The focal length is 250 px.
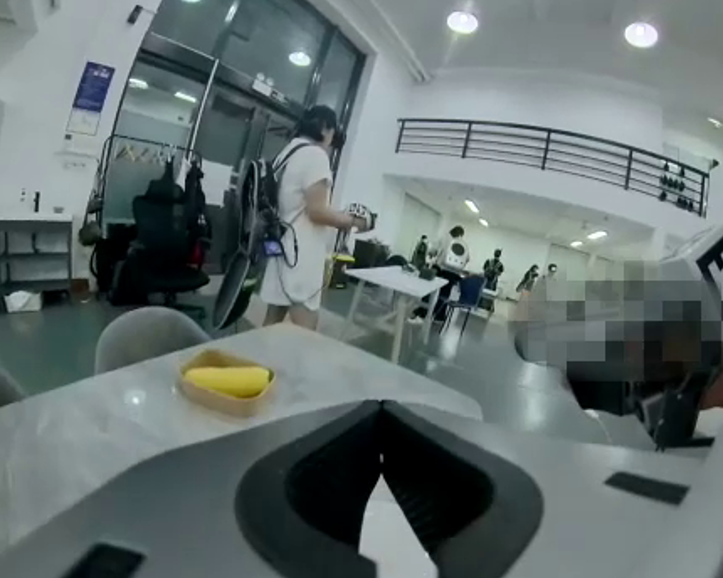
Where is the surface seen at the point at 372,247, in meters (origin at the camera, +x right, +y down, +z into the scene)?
(0.183, -0.699, 4.244)

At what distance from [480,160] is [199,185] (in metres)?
4.181

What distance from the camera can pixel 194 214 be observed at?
2361 millimetres

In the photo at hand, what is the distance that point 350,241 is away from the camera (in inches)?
178.75

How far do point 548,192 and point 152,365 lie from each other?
4.645 meters

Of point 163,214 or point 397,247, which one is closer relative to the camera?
point 163,214

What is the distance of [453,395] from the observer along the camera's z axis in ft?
1.948

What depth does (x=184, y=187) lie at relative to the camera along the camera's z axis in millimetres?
2157

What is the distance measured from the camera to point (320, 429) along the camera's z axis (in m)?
0.080

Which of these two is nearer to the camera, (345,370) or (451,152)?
(345,370)

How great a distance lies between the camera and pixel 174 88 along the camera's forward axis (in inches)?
81.26

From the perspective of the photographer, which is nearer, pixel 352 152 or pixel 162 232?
pixel 162 232

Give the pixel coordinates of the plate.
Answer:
(395, 567)

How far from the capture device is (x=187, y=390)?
0.397 meters

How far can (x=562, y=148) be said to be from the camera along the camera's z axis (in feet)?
9.591

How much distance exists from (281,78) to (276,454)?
449.0 centimetres

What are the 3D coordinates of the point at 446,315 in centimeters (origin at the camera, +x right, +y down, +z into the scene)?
(115.2, 36.2, 332.9)

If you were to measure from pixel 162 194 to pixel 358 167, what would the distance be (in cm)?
320.7
